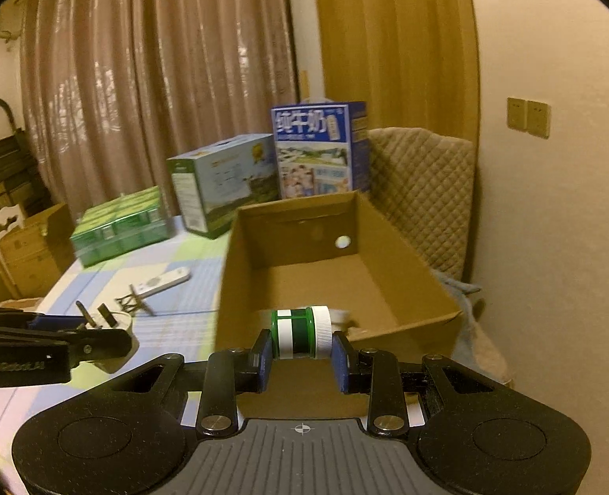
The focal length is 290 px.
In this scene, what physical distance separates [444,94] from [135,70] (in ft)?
5.032

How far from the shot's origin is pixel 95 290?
21.15 inches

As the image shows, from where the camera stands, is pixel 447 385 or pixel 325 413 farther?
pixel 325 413

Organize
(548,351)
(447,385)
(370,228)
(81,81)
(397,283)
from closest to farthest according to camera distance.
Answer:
(447,385), (397,283), (370,228), (548,351), (81,81)

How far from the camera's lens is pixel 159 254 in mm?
651

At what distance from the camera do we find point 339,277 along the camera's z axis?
0.508 m

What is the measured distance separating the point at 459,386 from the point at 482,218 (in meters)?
0.971

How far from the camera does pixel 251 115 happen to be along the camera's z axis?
4.682ft

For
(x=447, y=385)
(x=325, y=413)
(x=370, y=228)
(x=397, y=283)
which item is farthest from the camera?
(x=370, y=228)

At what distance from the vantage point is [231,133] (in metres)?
1.501

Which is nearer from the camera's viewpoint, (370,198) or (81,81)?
(370,198)

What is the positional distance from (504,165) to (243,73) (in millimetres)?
1274

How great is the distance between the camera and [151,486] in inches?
1.24

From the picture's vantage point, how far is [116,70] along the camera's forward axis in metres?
1.212

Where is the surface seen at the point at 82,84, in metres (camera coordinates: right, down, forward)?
(-1.324, -1.016, 1.196)

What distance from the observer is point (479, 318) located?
2.988 ft

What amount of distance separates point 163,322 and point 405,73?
84.5 centimetres

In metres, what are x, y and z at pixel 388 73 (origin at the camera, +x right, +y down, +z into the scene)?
(0.231, -0.488, 0.695)

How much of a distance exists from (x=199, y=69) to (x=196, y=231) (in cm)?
114.7

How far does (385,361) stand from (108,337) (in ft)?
0.496

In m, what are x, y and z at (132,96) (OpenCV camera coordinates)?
(-0.955, -0.869, 1.294)

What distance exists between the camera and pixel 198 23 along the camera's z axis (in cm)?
116.5

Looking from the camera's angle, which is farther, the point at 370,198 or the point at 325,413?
the point at 370,198
